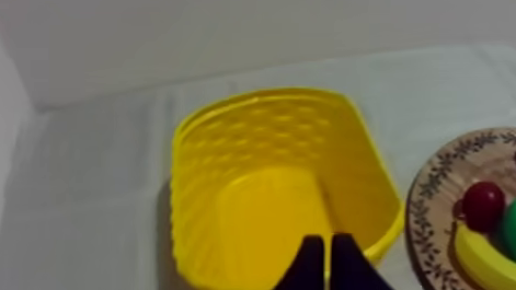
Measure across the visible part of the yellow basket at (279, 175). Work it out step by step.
True size ~ 19.8 cm
Edges: (172, 231), (376, 151)
Size in the image = sqrt((376 - 172)**2 + (231 - 151)**2) = 219 px
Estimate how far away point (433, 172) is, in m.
0.50
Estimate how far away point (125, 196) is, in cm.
49.6
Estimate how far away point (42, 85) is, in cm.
60.0
